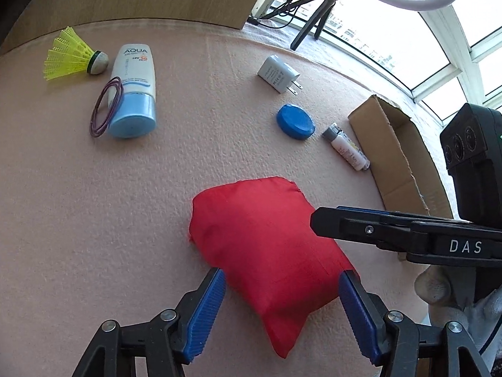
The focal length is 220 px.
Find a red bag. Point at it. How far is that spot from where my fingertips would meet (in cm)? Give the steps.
Where the fingertips would meet: at (282, 270), depth ~ 13.1 cm
Red bag: at (267, 252), depth ~ 13.1 cm
Ahead = object depth - fingertip depth = 13.1 - 13.1 = 0.0 cm
Right of the fingertips ~ -0.9 cm
Down from the fingertips ~ -1.1 cm
Distance = sqrt(ahead**2 + right**2 + down**2) = sqrt(0.0**2 + (-0.9)**2 + (-1.1)**2) = 1.4 cm
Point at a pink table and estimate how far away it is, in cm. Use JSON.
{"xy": [103, 220], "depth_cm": 11.9}
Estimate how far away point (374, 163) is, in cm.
30.6
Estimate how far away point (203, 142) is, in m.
0.184
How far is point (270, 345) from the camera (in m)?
0.153
